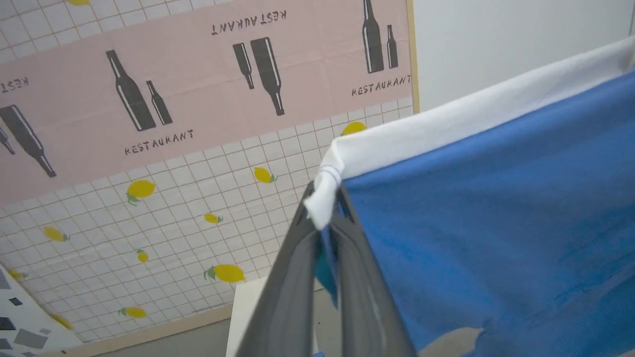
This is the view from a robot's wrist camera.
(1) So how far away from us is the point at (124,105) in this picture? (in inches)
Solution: 21.2 inches
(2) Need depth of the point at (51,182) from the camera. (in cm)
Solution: 56.2 centimetres
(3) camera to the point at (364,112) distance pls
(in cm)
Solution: 66.4 centimetres
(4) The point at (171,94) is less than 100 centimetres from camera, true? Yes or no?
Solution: Yes
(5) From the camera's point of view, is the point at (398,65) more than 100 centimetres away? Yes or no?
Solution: No
